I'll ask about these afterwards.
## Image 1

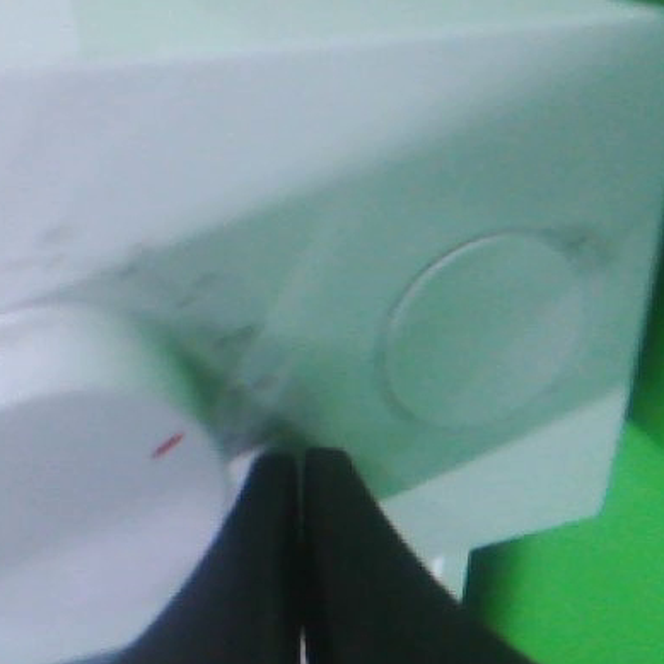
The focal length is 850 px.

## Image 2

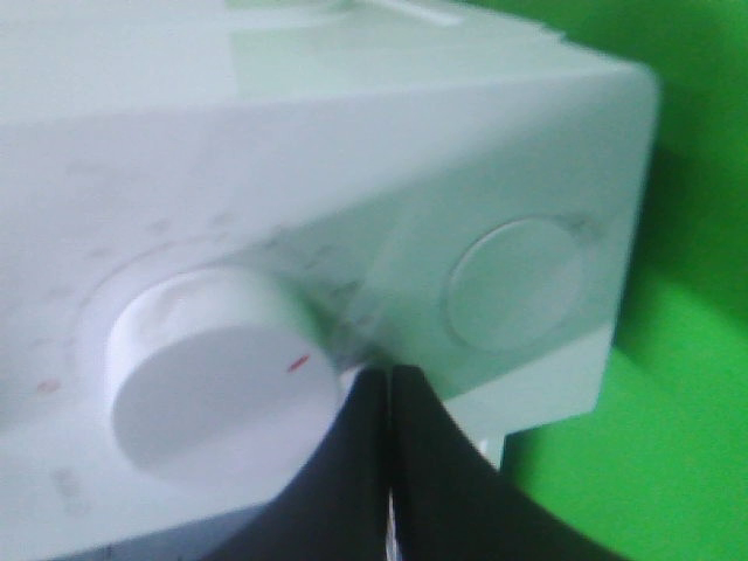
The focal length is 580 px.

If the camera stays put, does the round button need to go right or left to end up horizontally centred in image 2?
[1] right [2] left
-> 2
